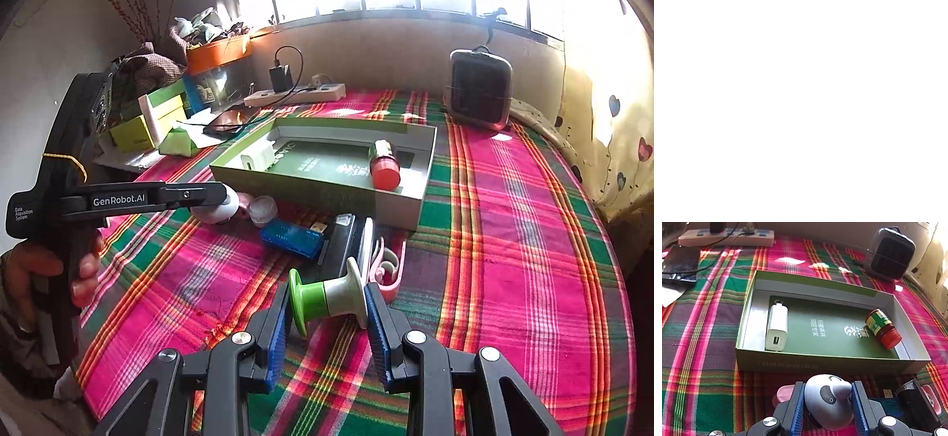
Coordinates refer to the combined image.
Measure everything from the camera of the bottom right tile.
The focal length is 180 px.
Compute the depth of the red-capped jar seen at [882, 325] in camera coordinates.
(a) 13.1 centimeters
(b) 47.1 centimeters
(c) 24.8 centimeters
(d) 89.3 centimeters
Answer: (c)
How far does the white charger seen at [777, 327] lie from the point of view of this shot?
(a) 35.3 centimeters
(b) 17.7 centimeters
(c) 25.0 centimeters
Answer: (b)
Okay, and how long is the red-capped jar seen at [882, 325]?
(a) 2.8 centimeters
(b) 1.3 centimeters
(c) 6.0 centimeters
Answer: (c)
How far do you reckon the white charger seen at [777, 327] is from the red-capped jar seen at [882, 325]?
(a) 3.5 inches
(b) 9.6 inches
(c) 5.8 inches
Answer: (c)
